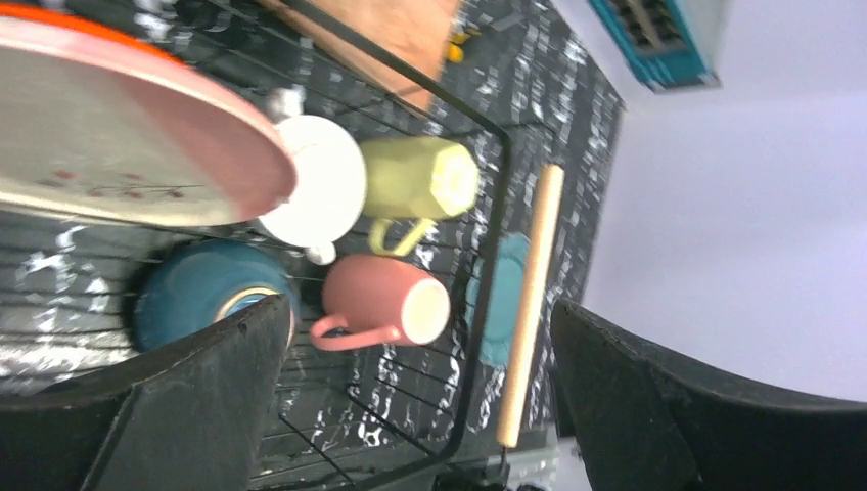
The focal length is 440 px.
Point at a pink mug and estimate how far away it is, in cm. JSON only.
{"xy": [386, 302], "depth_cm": 38.0}
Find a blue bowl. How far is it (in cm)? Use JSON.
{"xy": [221, 275], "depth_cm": 31.2}
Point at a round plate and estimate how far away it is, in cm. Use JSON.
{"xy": [136, 145], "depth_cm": 22.3}
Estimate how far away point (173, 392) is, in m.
0.081
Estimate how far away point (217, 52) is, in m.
0.362
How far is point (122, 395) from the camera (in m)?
0.067
